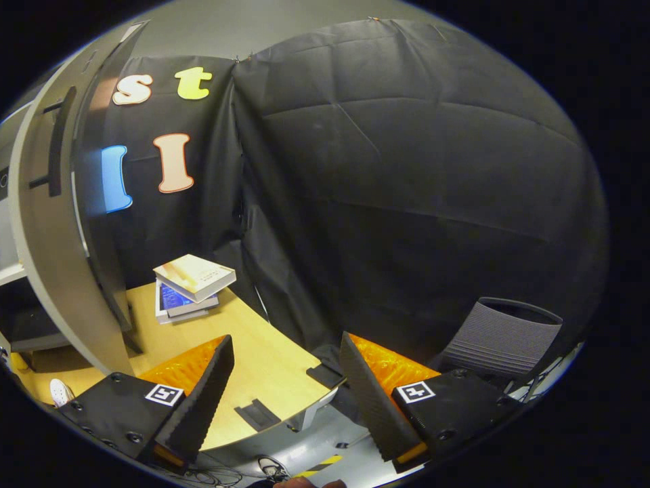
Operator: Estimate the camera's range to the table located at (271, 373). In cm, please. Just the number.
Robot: 37.7
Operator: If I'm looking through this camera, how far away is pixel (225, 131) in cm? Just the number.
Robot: 87.8
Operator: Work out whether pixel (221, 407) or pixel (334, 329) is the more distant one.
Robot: pixel (334, 329)
